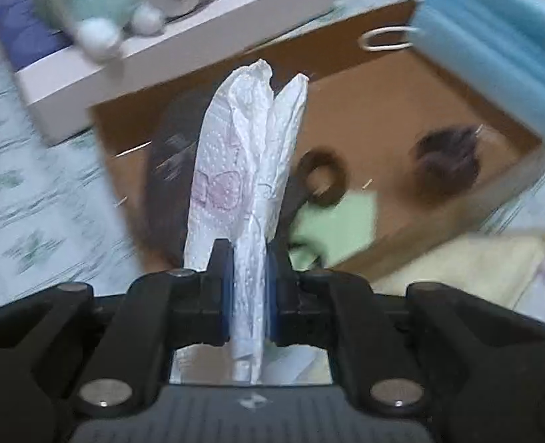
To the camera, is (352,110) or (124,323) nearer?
(124,323)

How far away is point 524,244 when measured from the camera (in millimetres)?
306

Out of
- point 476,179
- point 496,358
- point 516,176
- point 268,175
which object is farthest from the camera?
point 476,179

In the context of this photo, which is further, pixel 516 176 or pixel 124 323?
pixel 516 176

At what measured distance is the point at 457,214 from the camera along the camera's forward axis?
32.7cm

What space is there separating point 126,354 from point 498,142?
432 millimetres

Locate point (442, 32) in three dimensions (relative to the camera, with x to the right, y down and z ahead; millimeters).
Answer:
(97, -102, 253)

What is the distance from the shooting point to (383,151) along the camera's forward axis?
1.405 ft

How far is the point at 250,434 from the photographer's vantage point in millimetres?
59

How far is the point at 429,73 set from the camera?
0.482 m

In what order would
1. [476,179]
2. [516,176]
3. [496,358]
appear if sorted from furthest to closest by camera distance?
[476,179], [516,176], [496,358]

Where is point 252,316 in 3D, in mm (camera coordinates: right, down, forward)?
(-5, 25, 129)

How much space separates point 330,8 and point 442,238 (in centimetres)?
33.0

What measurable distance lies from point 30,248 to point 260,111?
293mm

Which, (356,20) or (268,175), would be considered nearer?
(268,175)

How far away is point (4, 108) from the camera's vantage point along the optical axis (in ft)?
1.529

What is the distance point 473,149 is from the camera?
14.87 inches

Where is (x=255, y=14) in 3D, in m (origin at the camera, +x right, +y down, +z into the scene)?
(-0.017, -0.212, 0.479)

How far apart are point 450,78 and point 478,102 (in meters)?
0.043

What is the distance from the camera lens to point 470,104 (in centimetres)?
45.1

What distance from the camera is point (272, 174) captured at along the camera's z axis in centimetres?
15.4

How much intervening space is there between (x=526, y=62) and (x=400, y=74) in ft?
0.843

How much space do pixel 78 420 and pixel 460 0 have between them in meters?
0.266
